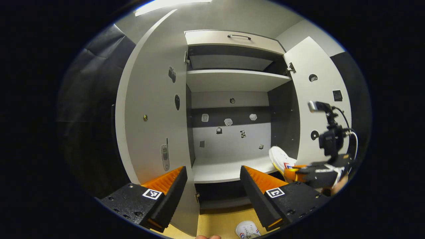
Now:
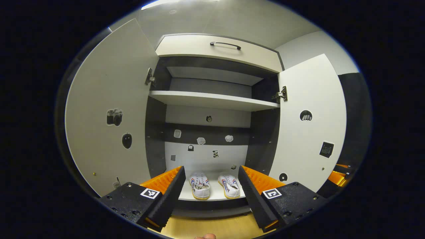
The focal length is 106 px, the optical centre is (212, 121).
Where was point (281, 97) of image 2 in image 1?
[290, 70]
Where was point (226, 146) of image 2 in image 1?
[251, 125]
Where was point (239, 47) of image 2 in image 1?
[249, 38]
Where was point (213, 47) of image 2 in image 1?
[230, 38]
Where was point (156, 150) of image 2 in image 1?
[187, 132]
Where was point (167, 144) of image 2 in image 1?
[195, 131]
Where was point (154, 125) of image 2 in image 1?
[186, 105]
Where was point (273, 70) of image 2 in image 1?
[278, 53]
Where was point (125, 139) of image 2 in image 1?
[174, 95]
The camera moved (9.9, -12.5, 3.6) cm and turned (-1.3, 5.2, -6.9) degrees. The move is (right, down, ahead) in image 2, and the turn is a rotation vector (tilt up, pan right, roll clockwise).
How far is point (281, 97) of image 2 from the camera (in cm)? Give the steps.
In image 1: (290, 70)
Lens distortion: too large to triangulate
Depth ≈ 35.5 cm
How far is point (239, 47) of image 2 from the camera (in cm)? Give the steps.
In image 1: (249, 38)
Lens distortion: too large to triangulate
Depth ≈ 31.0 cm
